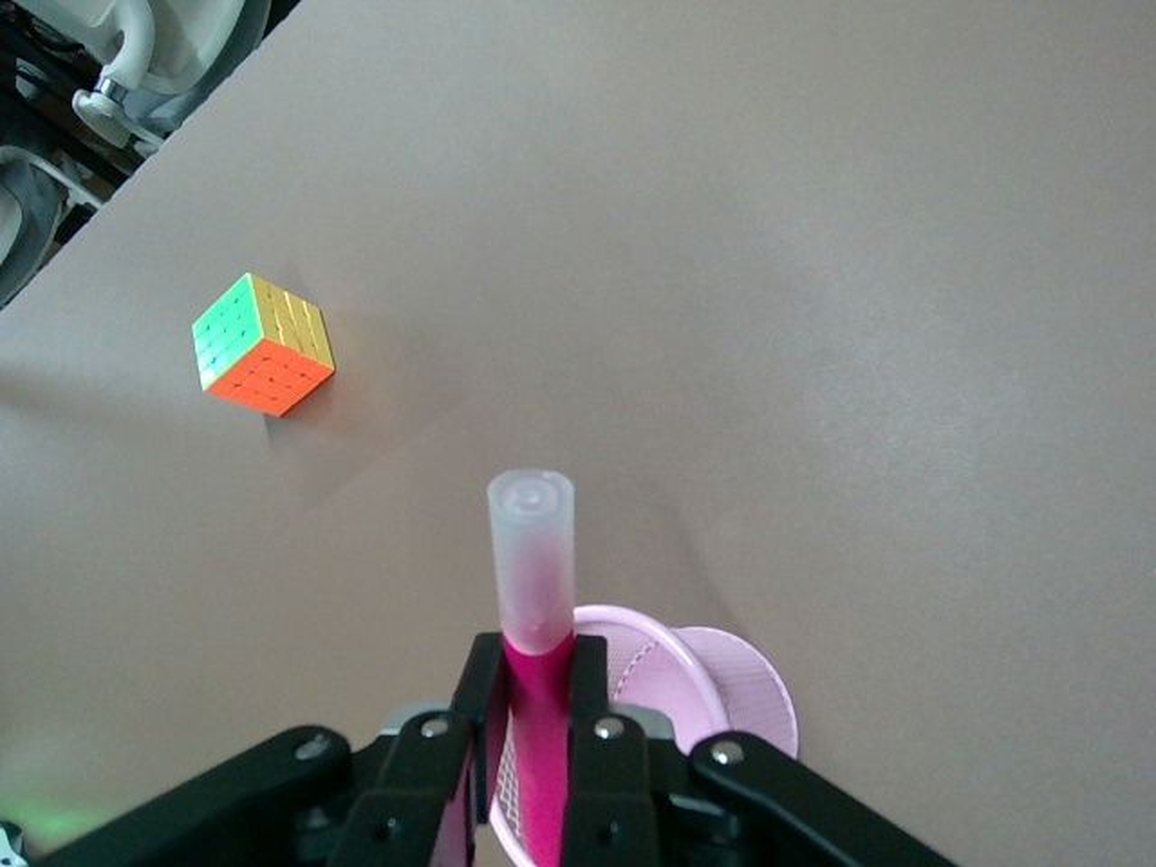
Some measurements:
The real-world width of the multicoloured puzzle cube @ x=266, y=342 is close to 8 centimeters.
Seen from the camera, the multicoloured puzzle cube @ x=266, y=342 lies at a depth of 43 centimeters.
